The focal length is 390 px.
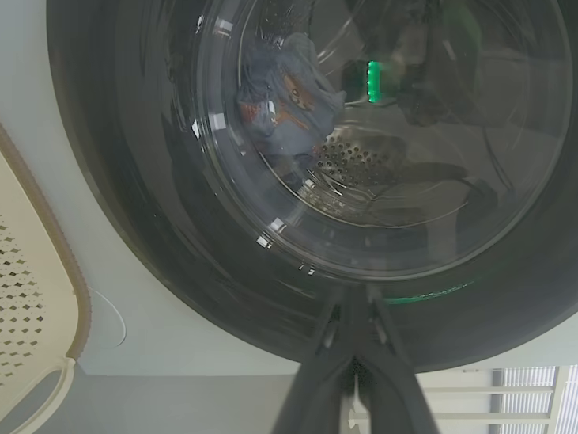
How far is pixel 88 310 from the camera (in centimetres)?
44.5

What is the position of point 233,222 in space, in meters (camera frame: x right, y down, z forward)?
(-0.048, 0.006, 0.367)

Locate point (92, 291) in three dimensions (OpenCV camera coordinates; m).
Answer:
(-0.223, 0.089, 0.487)

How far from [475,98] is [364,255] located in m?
0.172

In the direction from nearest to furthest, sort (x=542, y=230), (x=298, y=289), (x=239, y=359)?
1. (x=542, y=230)
2. (x=298, y=289)
3. (x=239, y=359)

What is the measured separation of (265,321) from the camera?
0.379m

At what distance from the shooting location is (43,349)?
1.404ft

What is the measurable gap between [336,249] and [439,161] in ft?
0.423

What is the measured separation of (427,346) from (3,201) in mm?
430

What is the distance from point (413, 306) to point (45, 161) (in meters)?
0.379

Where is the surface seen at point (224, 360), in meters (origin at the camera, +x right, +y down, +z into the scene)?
(-0.080, 0.182, 0.493)

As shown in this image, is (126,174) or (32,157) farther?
(32,157)

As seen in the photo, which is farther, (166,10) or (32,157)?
(32,157)

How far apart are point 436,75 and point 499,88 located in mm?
52

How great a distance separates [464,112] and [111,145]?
0.288 meters

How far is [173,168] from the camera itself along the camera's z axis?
345 mm

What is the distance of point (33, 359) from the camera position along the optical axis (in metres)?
0.421

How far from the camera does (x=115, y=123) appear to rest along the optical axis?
0.332 meters

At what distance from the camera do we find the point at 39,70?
37.6 centimetres

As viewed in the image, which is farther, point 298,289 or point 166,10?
point 298,289

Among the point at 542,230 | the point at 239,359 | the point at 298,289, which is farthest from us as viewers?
the point at 239,359

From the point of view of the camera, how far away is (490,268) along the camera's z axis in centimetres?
31.6

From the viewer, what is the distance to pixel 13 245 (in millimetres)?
436
